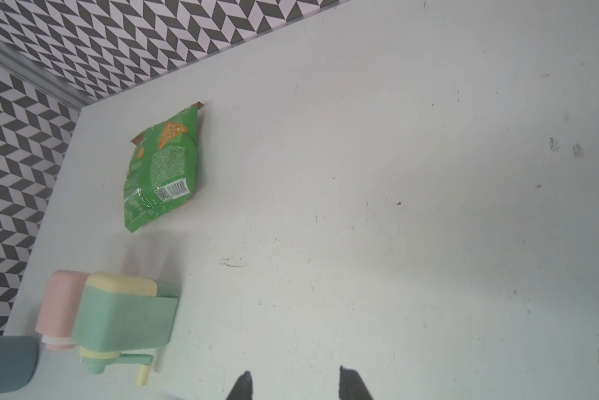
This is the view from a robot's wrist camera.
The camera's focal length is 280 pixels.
Give me the side offset to the green snack bag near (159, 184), measured from the fingertips. Give it in m. No need to be exact. Left by 0.14 m
